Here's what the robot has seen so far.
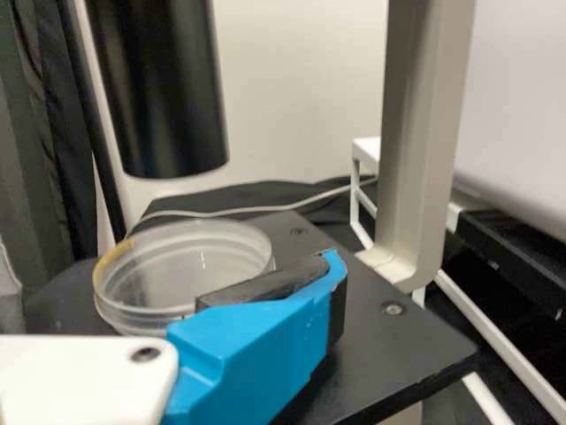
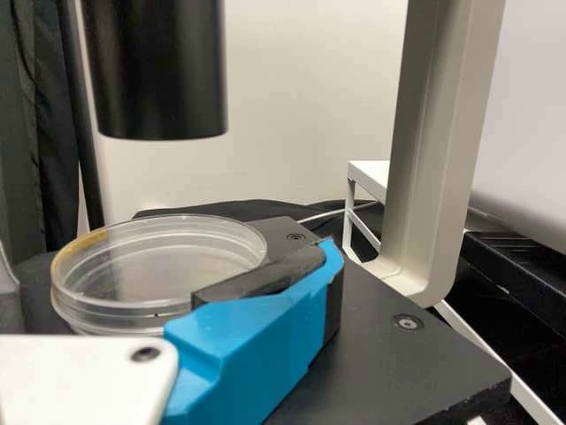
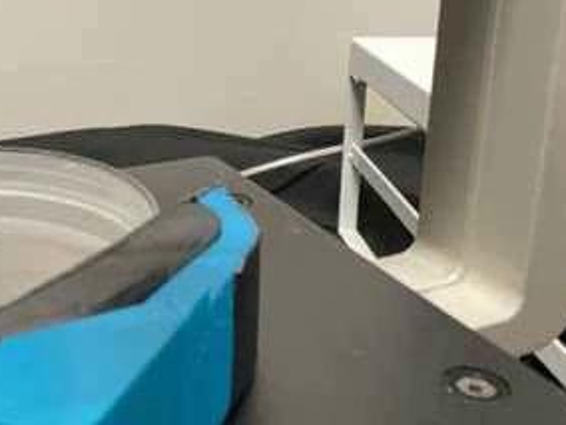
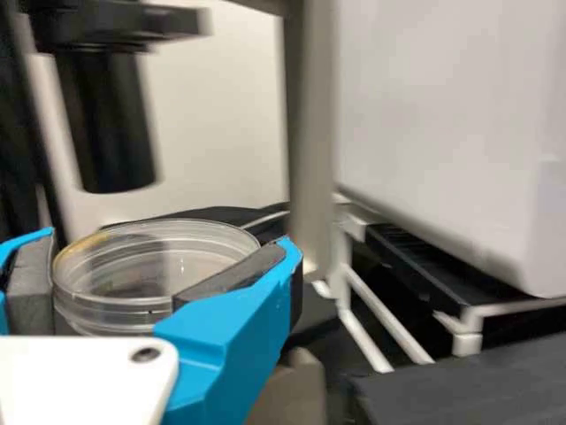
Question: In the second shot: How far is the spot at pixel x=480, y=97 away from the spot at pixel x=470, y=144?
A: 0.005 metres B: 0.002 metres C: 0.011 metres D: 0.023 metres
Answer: D

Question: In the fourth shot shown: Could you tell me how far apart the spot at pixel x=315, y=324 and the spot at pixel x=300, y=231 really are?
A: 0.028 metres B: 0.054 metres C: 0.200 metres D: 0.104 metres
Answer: D

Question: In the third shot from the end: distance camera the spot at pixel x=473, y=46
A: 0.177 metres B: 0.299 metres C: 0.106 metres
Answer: A

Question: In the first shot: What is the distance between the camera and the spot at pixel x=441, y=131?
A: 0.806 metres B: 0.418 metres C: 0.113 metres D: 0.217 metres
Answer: D

